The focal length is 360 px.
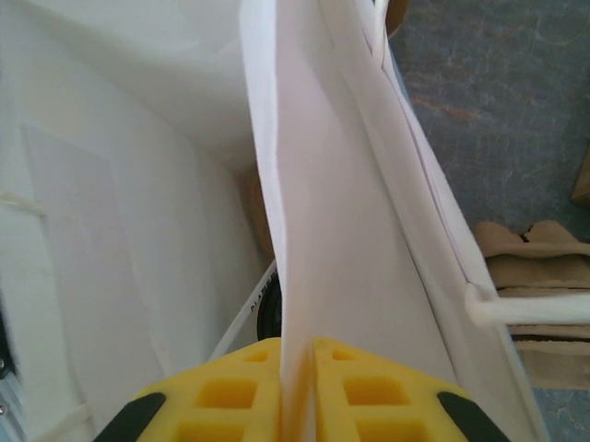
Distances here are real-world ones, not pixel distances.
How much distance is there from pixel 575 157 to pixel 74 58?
1.235ft

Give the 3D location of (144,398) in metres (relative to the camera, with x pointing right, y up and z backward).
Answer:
(-0.027, -0.031, -0.062)

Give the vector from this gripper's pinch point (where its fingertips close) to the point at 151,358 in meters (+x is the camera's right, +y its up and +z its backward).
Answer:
(-0.059, -0.021, -0.049)

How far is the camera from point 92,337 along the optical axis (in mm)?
119

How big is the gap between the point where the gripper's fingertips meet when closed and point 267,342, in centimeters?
1.2

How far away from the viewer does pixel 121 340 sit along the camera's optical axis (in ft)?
0.429

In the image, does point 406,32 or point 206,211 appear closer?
point 206,211

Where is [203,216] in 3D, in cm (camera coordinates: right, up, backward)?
(-6.3, 0.1, -23.7)

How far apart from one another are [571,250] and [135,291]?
258 mm

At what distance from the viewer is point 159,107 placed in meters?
0.204

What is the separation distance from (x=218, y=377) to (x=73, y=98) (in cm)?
13.6

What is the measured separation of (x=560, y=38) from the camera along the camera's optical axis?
1.090 ft

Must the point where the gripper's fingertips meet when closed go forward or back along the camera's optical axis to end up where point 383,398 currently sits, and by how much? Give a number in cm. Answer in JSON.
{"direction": "back", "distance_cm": 2.2}

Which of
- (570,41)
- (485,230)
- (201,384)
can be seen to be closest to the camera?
(201,384)

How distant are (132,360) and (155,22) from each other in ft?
0.436

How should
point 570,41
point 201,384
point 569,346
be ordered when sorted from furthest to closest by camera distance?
point 570,41
point 569,346
point 201,384

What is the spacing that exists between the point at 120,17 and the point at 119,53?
0.022 m

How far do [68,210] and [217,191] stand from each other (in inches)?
5.72

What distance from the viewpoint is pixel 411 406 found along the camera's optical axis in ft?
0.198

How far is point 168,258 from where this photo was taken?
0.597 feet

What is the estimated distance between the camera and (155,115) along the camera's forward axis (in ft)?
0.684

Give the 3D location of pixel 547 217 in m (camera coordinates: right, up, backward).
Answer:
(0.217, 0.000, -0.311)

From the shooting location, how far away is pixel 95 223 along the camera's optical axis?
14.0 cm

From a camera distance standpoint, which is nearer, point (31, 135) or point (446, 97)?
point (31, 135)

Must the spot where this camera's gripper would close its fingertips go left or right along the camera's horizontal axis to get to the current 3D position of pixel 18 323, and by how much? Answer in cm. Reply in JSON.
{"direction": "left", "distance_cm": 7.7}

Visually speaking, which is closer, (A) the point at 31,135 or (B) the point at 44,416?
(B) the point at 44,416

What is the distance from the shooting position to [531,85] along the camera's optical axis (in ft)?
1.087
